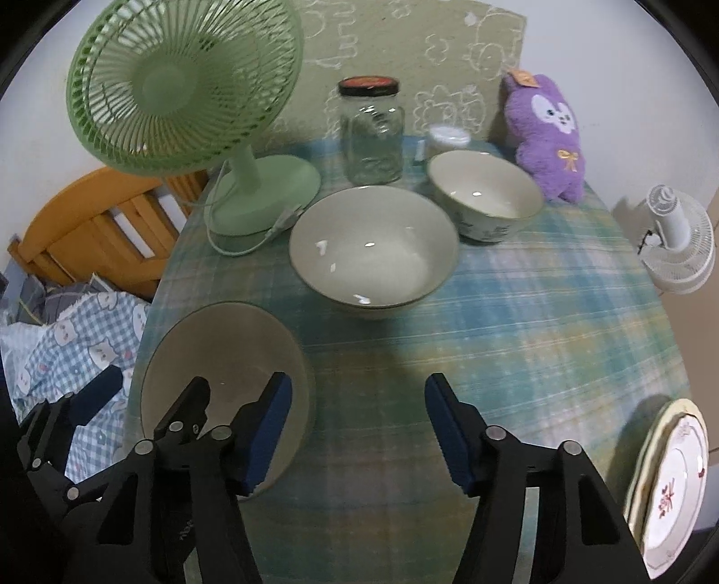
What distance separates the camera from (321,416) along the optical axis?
199 millimetres

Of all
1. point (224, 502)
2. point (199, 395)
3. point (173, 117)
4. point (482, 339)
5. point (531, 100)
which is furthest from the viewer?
point (531, 100)

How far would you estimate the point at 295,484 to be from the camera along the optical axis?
6.77 inches

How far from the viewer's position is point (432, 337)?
22.7 centimetres

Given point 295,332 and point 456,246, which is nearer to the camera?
point 456,246

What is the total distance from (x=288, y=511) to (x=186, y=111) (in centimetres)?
31.1

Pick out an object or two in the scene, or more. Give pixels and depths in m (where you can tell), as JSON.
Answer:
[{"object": "purple plush", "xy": [546, 135], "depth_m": 0.265}, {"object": "stacked plates", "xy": [669, 481]}, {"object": "small bowl", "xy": [485, 196], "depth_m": 0.275}]

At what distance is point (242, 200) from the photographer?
1.032ft

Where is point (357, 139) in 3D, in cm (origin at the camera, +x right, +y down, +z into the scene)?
(-0.1, -19.3, 27.6)

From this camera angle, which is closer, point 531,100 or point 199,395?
point 199,395

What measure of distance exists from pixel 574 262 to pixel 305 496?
1.221ft

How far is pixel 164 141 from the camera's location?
154mm

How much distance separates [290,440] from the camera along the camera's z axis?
127 millimetres

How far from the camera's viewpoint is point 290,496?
0.167 metres

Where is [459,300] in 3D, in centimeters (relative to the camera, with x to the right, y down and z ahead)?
(9.3, -0.7, 24.3)

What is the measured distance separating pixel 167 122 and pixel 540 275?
379 millimetres

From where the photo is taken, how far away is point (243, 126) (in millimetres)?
189

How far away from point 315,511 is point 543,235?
0.376 meters
